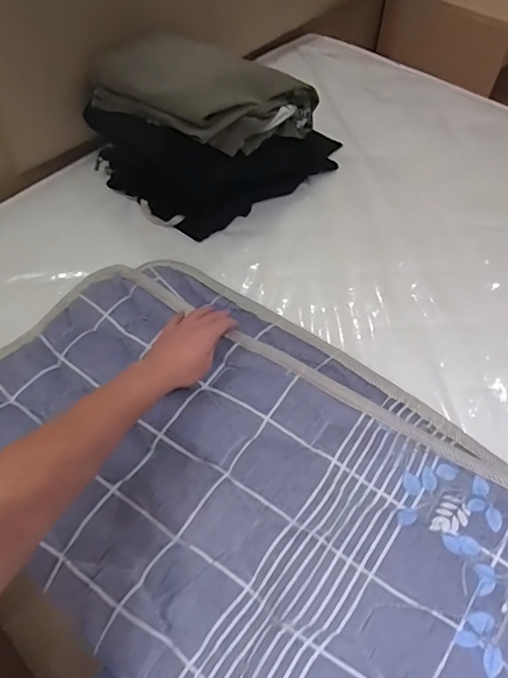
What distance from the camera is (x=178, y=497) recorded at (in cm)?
52.9

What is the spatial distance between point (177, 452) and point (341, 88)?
0.850 metres

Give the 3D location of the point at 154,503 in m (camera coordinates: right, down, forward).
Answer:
(-0.109, 0.180, 0.524)

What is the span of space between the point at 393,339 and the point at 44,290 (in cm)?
54.4

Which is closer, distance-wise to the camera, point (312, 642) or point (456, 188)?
point (312, 642)

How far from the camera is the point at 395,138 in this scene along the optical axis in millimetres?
923

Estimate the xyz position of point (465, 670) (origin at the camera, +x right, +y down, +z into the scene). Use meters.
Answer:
(0.197, 0.308, 0.446)

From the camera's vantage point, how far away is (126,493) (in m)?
0.531

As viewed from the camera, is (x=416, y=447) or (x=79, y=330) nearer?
(x=416, y=447)

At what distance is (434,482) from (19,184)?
2.838ft

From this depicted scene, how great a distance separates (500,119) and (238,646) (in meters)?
1.008

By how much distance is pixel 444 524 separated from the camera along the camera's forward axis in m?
0.509

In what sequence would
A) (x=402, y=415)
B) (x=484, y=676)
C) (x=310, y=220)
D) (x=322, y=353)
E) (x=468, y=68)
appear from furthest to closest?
(x=468, y=68), (x=310, y=220), (x=322, y=353), (x=402, y=415), (x=484, y=676)

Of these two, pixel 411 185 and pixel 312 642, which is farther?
pixel 411 185

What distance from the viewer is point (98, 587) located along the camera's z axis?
497 millimetres

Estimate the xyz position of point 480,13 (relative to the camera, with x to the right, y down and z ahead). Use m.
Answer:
(0.567, -0.817, 1.200)

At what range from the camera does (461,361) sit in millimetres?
664

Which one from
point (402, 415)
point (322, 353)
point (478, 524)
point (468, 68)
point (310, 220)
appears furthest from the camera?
point (468, 68)

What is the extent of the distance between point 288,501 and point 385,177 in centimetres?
62.0

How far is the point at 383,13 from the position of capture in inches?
54.16

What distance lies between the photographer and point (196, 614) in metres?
0.479

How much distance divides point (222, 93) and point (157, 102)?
96 millimetres

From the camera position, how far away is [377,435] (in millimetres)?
566
